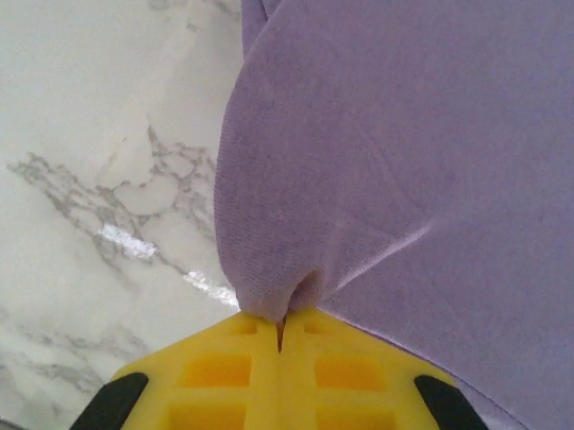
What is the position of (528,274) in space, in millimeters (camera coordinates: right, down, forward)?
(101, 25, 177)

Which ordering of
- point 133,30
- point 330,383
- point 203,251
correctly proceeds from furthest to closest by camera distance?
1. point 203,251
2. point 133,30
3. point 330,383

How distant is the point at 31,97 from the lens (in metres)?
0.15

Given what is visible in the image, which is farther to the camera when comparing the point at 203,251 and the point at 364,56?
the point at 203,251

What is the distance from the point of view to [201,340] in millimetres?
76

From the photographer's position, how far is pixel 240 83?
0.15 meters

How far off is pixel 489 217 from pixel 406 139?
0.05 metres

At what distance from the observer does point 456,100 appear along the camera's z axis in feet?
0.52

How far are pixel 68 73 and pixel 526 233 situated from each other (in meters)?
0.19

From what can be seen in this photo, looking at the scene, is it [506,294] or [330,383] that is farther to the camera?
[506,294]

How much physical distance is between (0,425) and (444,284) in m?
0.21

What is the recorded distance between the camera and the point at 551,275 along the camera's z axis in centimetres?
17.8

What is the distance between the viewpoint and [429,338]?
17.8 cm

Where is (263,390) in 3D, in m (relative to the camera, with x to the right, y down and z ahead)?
(-0.004, 0.026, 0.062)

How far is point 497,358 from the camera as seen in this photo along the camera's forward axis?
0.18 m

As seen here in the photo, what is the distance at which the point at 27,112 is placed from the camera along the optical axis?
155 millimetres

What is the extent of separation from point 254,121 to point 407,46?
0.210 ft

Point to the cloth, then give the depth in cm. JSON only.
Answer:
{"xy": [416, 139], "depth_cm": 16.1}
